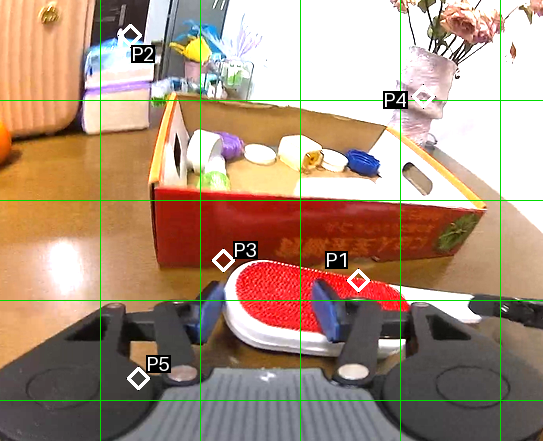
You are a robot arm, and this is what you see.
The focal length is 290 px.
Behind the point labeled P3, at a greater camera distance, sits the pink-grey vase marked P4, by 33.6 centimetres.
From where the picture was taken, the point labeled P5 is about 5.4 centimetres away.
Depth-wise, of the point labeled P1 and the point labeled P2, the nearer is the point labeled P1.
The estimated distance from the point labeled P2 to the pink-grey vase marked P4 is 446.1 centimetres.
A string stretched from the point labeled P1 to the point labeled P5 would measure 16.1 centimetres.
